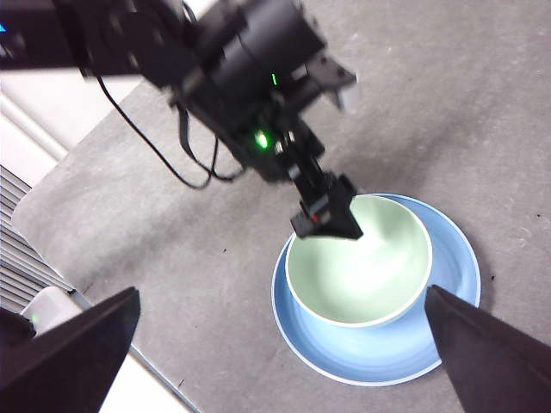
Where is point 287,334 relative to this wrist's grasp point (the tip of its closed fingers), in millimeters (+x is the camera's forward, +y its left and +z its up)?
(251, -4, -95)

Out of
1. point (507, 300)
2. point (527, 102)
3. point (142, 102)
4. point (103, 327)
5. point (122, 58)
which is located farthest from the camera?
point (142, 102)

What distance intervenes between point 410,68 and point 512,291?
0.35 meters

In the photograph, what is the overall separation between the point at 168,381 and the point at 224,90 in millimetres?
320

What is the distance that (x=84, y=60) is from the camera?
252mm

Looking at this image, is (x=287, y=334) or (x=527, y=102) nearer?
(x=287, y=334)

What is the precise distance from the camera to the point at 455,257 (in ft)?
1.22

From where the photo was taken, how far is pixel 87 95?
1.33 metres

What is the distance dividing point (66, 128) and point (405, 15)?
119.9 centimetres

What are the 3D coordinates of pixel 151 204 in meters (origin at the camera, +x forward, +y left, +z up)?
(0.593, 0.200, 0.002)

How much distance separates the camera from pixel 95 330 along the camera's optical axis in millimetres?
98

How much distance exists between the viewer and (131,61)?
24.8 cm

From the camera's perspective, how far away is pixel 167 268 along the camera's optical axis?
507 mm

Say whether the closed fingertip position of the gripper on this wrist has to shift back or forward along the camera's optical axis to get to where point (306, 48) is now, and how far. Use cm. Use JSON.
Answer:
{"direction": "forward", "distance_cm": 11.8}

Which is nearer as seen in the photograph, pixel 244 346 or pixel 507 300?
pixel 507 300

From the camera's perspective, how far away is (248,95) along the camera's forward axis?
260mm

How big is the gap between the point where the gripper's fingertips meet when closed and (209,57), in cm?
18.3

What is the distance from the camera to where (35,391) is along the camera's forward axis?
0.08 m

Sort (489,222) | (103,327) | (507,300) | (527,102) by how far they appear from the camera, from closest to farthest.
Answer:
1. (103,327)
2. (507,300)
3. (489,222)
4. (527,102)

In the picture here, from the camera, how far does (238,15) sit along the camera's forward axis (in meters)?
0.24

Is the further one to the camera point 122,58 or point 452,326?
point 122,58

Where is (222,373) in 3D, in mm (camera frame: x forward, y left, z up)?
(400, 61, -173)

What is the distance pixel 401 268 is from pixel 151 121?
549mm

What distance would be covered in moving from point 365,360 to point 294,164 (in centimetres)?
19.3

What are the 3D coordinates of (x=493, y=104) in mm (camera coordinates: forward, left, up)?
(472, -255, 122)

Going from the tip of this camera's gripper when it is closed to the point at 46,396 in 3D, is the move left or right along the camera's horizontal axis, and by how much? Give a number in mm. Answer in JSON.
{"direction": "left", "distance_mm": 51}

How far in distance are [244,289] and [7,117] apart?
1.22m
